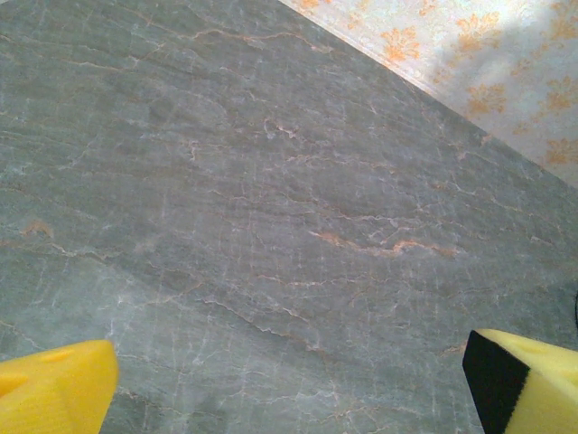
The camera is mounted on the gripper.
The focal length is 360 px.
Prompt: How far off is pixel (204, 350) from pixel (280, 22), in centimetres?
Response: 42.2 centimetres

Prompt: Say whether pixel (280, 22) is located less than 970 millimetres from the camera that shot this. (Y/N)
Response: Y

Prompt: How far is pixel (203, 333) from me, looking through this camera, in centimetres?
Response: 26.2 centimetres

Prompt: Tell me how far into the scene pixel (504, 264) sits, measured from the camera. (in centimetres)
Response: 40.9 centimetres

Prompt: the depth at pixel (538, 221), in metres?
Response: 0.471 metres

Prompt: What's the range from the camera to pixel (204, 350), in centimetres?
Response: 25.7 centimetres

